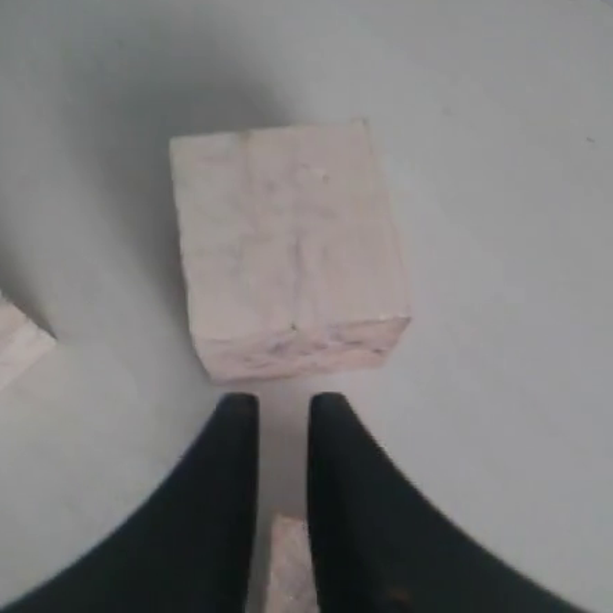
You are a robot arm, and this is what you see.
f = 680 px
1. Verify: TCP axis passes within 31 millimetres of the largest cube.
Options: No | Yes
Yes
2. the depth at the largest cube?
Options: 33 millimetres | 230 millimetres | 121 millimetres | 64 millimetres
230 millimetres
